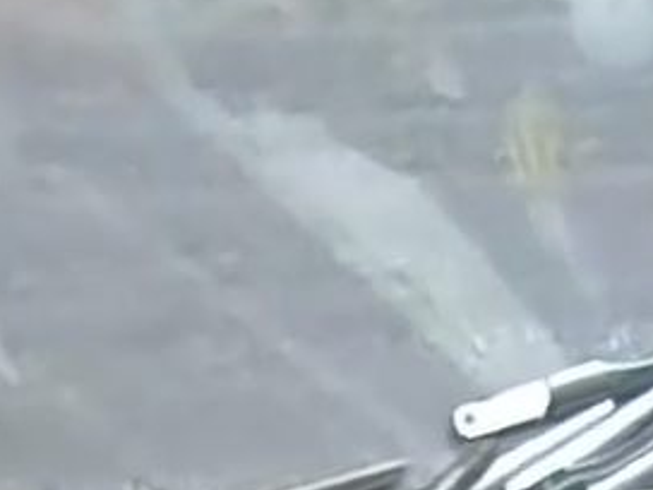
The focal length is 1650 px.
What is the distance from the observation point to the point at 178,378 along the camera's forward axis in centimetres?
34.0

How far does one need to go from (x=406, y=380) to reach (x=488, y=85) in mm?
83

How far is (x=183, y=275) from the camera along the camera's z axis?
0.355 meters

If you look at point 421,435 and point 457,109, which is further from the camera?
point 457,109

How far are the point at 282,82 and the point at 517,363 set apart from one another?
3.65 inches

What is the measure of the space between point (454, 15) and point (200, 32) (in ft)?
0.201

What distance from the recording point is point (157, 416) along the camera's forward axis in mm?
335

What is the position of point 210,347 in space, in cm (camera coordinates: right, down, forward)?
(-2.4, 2.1, 34.4)

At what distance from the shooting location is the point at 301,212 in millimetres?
363

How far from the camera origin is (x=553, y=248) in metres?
0.356

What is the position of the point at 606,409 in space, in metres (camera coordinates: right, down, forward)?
(0.056, 0.033, 0.325)

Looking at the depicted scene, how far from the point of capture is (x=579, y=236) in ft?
1.172

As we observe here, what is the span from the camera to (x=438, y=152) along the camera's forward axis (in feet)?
1.222

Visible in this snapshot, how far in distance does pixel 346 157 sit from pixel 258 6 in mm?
50

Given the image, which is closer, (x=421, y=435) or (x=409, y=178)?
(x=421, y=435)

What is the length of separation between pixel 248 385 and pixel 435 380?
0.038m

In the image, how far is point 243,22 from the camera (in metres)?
0.395

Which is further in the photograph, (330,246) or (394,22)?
(394,22)

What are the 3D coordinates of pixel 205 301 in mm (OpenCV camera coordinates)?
(-26, 12, 351)

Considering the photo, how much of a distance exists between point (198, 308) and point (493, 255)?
0.064 metres

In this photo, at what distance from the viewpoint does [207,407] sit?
335mm
